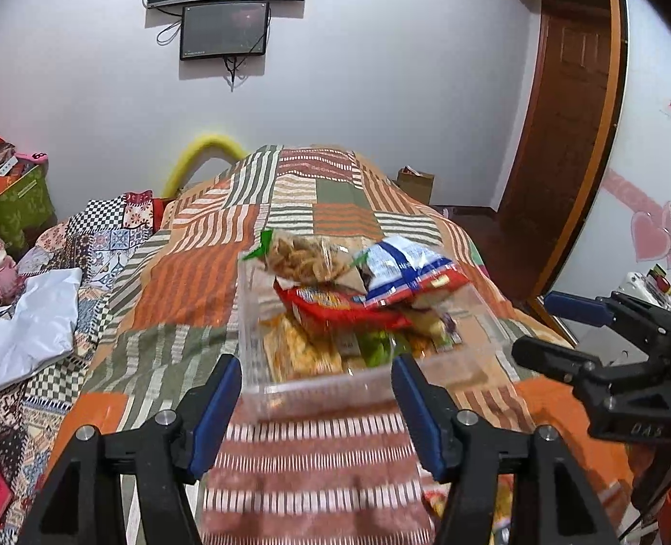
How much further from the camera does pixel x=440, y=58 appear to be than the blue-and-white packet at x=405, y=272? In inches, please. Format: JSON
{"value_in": 42.5}
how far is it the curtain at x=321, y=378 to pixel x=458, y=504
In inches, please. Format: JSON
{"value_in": null}
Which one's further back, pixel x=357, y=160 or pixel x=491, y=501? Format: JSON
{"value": "pixel x=357, y=160"}
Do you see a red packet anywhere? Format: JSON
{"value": true}
